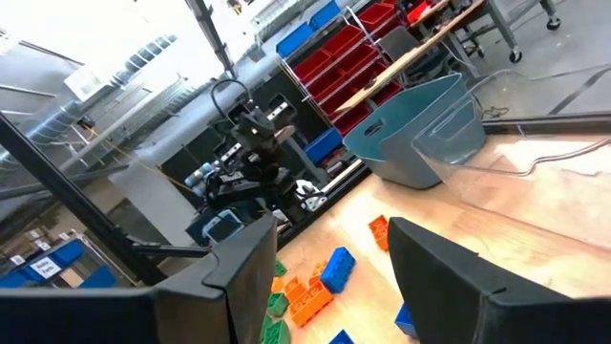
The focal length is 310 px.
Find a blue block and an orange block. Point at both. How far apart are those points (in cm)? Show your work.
Blue block: at (334, 277), depth ≈ 44.8 cm
Orange block: at (317, 296), depth ≈ 44.0 cm
Offset in the image plane ≈ 3.5 cm
Depth offset = 44.8 - 44.0 = 0.8 cm
Straight-line distance = sqrt(offset in the image plane^2 + depth offset^2) = sqrt(3.5^2 + 0.8^2) = 3.6 cm
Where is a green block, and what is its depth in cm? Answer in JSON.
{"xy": [277, 302], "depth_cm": 50.4}
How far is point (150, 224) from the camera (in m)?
4.848
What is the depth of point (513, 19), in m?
3.325
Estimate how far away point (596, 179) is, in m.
0.314
